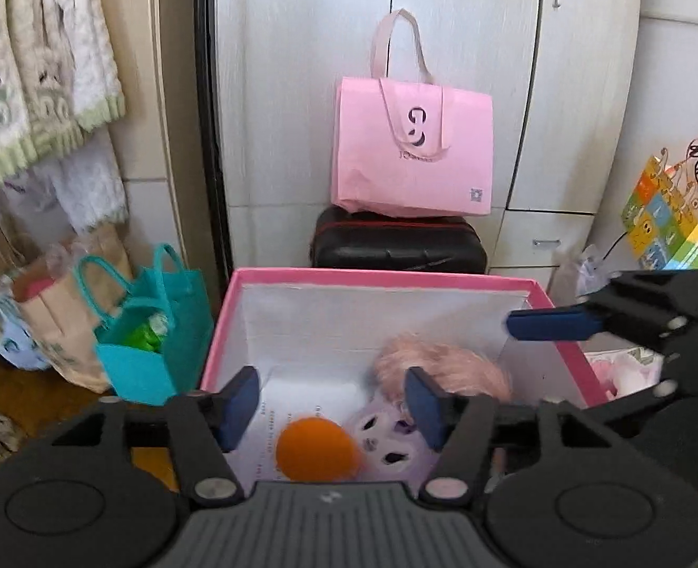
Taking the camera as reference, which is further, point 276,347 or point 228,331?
point 276,347

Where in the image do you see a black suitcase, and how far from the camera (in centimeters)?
(401, 245), 76.1 centimeters

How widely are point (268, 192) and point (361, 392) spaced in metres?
0.68

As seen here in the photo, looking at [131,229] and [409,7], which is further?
[131,229]

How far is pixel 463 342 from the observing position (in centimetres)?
27.9

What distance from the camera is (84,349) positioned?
76.0 centimetres

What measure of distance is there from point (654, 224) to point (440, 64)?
599 millimetres

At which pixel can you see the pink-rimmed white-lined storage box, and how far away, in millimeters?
[377, 278], 249 millimeters

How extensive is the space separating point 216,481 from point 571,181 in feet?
3.75

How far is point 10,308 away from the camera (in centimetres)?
68.5

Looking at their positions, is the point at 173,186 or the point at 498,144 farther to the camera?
the point at 173,186

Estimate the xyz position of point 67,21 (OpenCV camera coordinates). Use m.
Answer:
(-0.560, -0.537, 0.505)

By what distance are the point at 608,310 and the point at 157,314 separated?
87.7 cm

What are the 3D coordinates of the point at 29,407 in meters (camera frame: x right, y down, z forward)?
(-0.974, 0.385, 0.865)

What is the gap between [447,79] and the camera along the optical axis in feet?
2.50

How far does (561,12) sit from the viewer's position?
66.3 centimetres

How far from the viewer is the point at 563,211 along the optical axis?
1.00m

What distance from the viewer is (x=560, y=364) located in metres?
0.22

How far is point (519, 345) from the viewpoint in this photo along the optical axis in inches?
10.40
